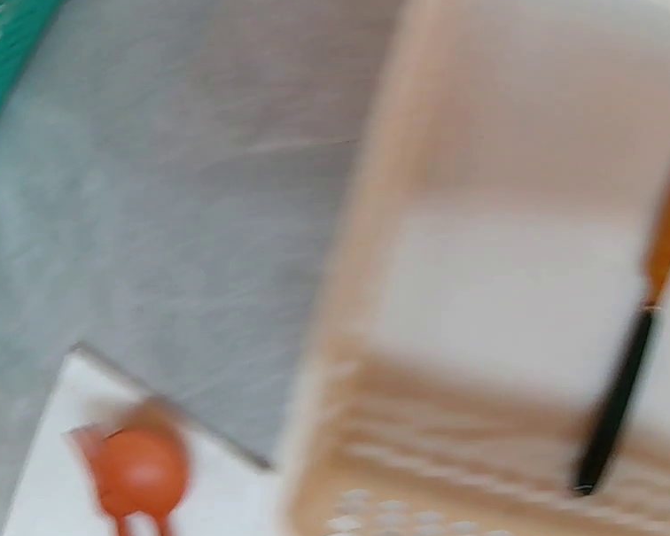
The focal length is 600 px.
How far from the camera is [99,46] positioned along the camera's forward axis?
0.281 meters

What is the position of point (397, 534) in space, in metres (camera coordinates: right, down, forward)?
(0.022, 0.089, 0.185)

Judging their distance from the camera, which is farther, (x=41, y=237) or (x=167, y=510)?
(x=41, y=237)

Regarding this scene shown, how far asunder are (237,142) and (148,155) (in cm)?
4.4

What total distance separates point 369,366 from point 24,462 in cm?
18.0

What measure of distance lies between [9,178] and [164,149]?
0.093 meters

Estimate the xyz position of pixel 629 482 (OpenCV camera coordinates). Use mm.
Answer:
(130, 90, 224)

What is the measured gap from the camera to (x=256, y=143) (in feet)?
0.860

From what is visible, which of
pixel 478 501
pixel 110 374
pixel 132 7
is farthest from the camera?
pixel 132 7

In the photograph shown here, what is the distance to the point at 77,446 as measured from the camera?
25.2 centimetres

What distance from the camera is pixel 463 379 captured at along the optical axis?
239 mm

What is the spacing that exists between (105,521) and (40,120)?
0.207m

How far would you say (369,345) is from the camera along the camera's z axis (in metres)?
0.244

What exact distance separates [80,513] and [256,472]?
3.73 inches

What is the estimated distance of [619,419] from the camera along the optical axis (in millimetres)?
221

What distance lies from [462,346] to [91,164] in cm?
19.3

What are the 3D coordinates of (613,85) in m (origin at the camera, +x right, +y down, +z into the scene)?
(0.129, -0.088, 0.244)

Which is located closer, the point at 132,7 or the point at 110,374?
the point at 110,374

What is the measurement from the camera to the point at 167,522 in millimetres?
243

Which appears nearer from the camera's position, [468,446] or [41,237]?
[468,446]

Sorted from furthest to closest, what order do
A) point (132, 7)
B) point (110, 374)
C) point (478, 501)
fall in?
point (132, 7), point (110, 374), point (478, 501)

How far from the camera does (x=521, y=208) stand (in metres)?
0.243

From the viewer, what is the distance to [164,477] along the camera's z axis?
9.18 inches
